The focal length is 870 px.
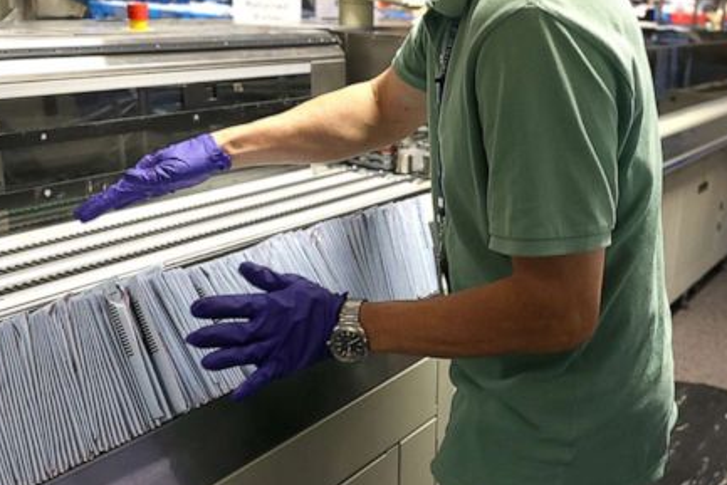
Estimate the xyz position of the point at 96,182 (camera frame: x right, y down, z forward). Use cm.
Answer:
(-50, -12, 177)

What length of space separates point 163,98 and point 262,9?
1391mm

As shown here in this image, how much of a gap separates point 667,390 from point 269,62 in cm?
123

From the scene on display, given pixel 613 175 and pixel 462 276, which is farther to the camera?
pixel 462 276

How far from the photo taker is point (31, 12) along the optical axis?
7.82 ft

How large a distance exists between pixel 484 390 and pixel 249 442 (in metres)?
0.32

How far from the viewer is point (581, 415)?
107 cm

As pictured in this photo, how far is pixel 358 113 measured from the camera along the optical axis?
1560mm

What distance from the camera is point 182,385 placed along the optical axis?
1.13m

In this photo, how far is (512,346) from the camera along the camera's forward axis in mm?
977

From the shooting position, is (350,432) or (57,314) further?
(350,432)

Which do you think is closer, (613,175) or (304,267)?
(613,175)

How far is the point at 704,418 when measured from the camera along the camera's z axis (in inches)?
120

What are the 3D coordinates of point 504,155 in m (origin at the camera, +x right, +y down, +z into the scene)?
(0.15, -0.09, 0.92)

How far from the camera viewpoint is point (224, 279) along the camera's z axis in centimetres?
121

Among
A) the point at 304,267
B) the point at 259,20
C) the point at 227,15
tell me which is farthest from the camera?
the point at 227,15

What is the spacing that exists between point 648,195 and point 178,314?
61 cm

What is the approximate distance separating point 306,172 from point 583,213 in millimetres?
1110

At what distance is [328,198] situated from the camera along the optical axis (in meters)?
1.70

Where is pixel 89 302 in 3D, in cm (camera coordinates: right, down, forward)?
(-31, 7, 108)

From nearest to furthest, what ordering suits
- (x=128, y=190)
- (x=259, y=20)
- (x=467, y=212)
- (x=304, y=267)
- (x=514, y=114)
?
(x=514, y=114) < (x=467, y=212) < (x=304, y=267) < (x=128, y=190) < (x=259, y=20)

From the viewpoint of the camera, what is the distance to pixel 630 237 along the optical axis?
1.06 metres

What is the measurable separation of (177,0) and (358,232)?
9192 mm
